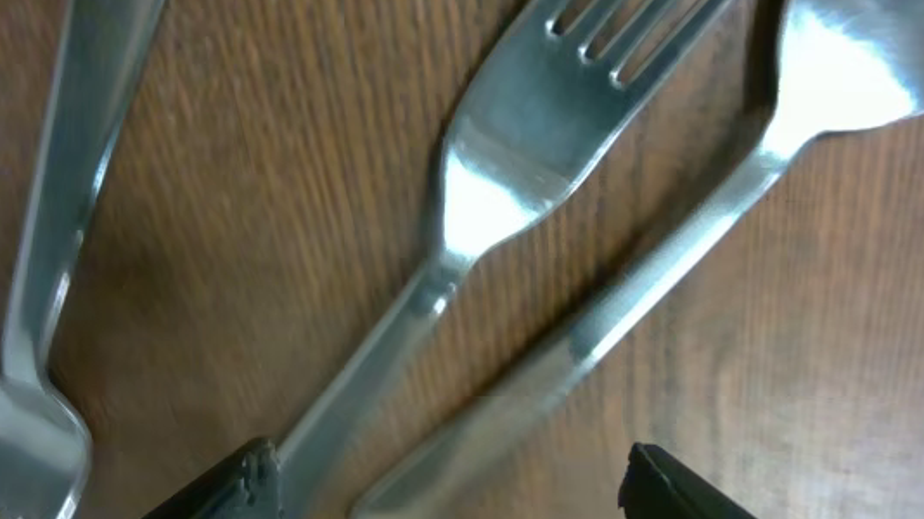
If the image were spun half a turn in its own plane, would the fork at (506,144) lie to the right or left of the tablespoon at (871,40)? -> right
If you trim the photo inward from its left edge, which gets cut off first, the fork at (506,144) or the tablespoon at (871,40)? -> the fork
